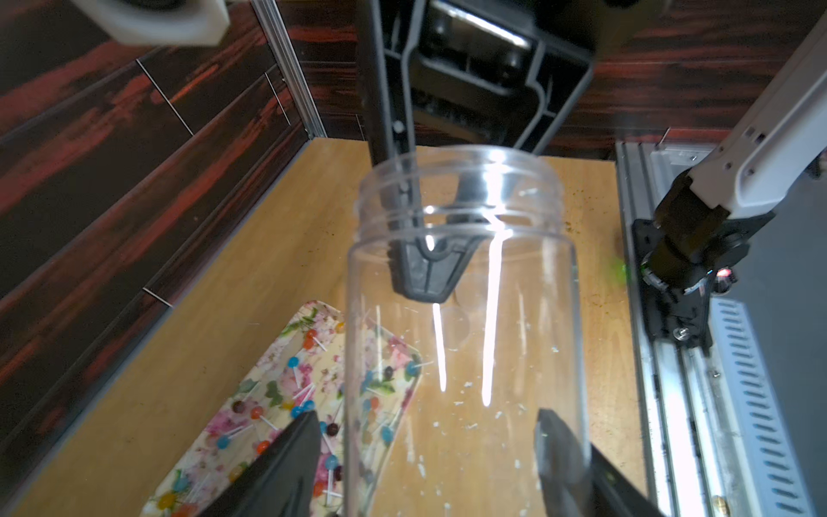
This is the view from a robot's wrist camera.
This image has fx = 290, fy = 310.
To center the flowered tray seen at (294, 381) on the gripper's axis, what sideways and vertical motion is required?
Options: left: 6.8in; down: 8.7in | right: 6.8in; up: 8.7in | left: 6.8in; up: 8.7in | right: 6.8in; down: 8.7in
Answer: left: 6.8in; down: 8.7in
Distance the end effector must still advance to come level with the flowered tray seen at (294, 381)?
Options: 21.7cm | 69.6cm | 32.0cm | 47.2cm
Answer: 21.7cm
